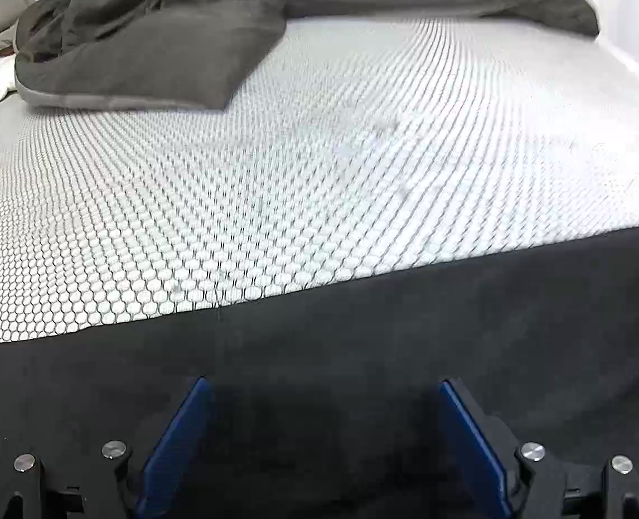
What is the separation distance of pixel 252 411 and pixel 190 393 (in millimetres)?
35

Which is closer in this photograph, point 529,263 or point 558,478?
point 558,478

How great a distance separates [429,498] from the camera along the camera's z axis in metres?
0.100

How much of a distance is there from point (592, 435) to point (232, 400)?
167 mm

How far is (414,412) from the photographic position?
0.403 ft

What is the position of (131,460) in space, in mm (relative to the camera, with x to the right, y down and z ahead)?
(-48, 49, 65)

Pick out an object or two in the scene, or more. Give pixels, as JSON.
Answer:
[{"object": "bed", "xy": [387, 171]}, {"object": "crumpled dark grey blanket", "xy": [231, 22]}]

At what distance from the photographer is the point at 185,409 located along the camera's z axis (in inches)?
3.66

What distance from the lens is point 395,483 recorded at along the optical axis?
0.105 metres

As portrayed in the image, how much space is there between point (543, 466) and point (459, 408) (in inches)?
1.38

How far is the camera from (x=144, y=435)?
0.075m

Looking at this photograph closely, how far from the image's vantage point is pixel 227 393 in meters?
0.132

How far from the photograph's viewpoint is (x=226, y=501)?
0.102 m

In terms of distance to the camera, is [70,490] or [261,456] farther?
[261,456]

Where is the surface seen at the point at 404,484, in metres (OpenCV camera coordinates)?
(0.032, 0.083, 0.105)

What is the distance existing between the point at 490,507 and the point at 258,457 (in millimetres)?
87

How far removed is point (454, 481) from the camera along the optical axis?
10.3 cm

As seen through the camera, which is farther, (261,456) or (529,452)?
(261,456)
